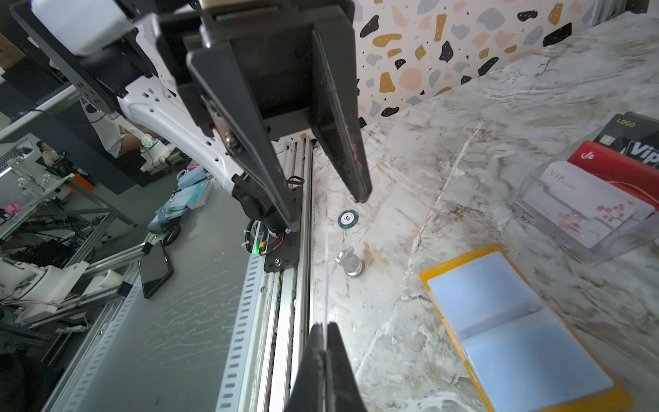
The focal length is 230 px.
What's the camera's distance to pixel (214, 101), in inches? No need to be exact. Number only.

4

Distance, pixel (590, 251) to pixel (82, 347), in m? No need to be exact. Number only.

0.92

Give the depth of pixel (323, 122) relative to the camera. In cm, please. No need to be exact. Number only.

14

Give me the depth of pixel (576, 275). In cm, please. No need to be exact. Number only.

25

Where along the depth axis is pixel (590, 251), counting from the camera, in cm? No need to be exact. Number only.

25

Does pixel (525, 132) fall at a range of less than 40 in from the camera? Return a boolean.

true

